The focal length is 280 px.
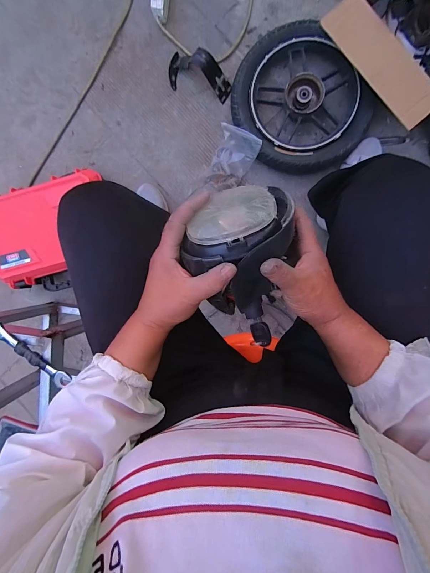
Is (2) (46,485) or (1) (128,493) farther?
(2) (46,485)

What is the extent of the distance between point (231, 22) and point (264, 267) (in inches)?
33.84

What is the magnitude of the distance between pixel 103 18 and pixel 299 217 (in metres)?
0.95

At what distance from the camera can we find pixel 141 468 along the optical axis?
0.20 meters

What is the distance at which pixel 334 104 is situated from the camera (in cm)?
75.9

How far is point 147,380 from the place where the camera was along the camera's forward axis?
310 millimetres

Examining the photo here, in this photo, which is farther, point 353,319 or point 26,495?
point 353,319

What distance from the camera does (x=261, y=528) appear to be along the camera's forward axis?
6.51 inches

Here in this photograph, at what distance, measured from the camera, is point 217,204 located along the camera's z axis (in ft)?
0.91

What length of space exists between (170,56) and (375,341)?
0.90 m

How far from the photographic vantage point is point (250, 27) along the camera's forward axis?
0.77 m

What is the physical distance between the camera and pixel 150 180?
2.665 ft

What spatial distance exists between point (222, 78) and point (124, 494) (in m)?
0.89

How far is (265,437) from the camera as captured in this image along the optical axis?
211mm

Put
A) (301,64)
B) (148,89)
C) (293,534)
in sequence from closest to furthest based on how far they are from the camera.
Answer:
(293,534) < (301,64) < (148,89)

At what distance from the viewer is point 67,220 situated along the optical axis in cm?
34.8

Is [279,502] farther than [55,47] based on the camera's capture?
No

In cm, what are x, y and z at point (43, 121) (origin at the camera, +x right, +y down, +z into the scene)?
(-51.2, -49.3, 84.1)

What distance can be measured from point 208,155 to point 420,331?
68.0cm

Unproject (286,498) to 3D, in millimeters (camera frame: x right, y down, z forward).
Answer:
(45, 132, 175)

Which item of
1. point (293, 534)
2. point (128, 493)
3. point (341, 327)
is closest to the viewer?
point (293, 534)

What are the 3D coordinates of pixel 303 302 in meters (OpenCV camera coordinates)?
(0.096, 0.017, 0.306)

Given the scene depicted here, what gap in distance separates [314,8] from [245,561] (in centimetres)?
109.7
